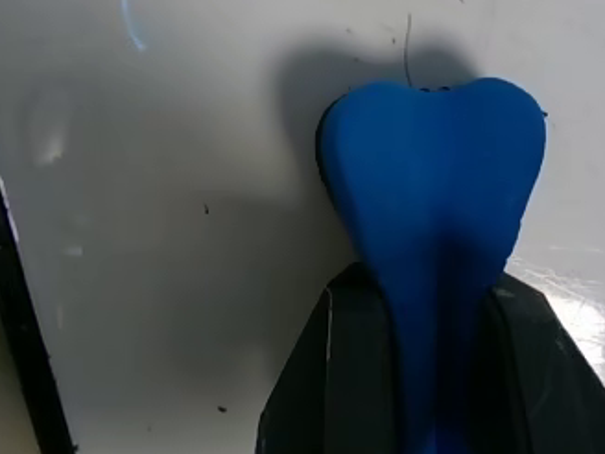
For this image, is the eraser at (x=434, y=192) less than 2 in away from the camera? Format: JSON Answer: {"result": false}
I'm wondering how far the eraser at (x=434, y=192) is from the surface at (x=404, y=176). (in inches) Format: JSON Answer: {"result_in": 0.2}
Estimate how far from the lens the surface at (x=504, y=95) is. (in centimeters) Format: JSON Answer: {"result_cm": 10.8}
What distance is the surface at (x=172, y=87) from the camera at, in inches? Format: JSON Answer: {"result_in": 4.7}
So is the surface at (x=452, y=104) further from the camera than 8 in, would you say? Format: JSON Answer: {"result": false}
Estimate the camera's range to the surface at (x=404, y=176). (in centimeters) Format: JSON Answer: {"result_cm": 10.6}
